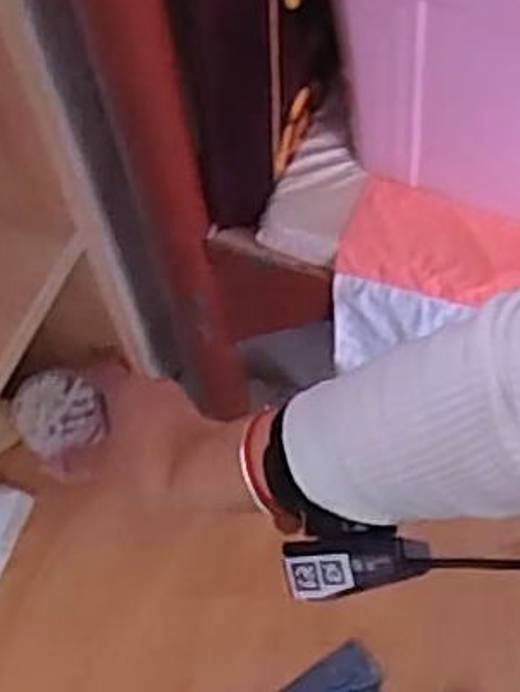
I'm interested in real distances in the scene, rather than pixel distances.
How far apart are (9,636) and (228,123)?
1.795 ft

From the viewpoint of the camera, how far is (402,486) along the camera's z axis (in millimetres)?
465

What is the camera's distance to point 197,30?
35.32 inches

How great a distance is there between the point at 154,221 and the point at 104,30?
221 mm

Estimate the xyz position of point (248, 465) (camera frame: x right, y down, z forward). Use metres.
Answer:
(-0.005, 0.061, 0.514)

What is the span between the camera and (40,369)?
0.658m

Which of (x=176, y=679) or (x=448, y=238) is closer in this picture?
(x=176, y=679)

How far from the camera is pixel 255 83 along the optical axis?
3.207 feet

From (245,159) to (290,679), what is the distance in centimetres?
57.0

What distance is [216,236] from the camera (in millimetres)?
1120

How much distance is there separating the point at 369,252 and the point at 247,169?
0.156 m

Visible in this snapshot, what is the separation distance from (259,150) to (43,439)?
19.85 inches

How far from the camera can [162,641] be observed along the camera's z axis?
0.671 metres

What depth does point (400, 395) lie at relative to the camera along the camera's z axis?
0.452m

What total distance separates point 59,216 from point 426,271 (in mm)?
570

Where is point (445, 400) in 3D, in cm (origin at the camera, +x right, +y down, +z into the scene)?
(7.9, 2.3, 42.7)

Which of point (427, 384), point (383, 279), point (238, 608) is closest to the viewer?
point (427, 384)

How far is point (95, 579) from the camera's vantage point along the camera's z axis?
692 mm

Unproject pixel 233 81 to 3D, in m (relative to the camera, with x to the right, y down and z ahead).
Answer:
(-0.025, -0.252, 0.963)

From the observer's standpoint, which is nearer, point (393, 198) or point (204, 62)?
point (204, 62)

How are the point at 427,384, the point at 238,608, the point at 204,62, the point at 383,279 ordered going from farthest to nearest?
the point at 383,279
the point at 204,62
the point at 238,608
the point at 427,384

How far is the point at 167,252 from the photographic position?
44.70 inches

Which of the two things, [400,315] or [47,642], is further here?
[400,315]
